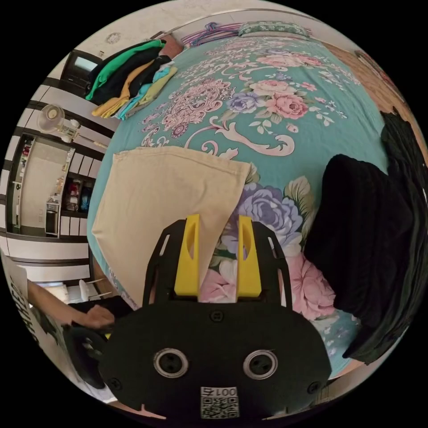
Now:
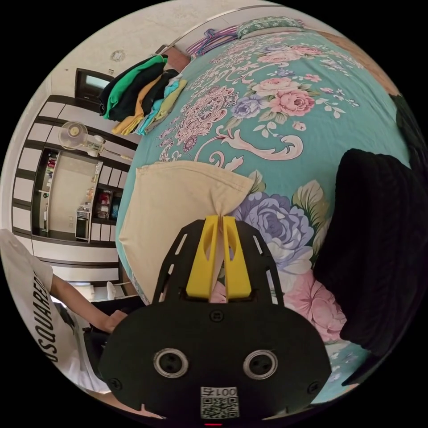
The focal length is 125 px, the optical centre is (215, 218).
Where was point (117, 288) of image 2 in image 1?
[89, 287]
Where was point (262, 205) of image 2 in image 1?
[257, 195]
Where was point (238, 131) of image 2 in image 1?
[233, 123]
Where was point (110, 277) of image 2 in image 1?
[82, 275]
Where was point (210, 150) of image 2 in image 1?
[203, 139]
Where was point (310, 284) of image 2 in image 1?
[301, 265]
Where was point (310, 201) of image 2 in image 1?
[300, 194]
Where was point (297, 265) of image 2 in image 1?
[288, 249]
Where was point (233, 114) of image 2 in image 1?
[229, 107]
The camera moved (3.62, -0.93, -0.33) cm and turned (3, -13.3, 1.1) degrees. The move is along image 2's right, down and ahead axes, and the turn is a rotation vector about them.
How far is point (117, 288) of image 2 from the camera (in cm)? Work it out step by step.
Same point in image 1: (89, 287)
Lens distortion: too large to triangulate
Estimated depth ≈ 222.6 cm
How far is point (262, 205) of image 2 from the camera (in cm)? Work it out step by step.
Same point in image 1: (257, 195)
Lens distortion: small
Corrected for the turn = (257, 195) rotated by (-3, 13.3, -1.1) degrees = (292, 198)
Parallax in x = 292 - 262 = 30 px
Pixels from centre = 292 - 215 = 77 px
Depth = (focal length · move right - pixels from centre · move ahead) / parallax = (125 · 3.62 - 77 · (-0.33)) / 30 = (452.5 - (-25.41)) / 30 = 477.91 / 30 = 15.9 cm
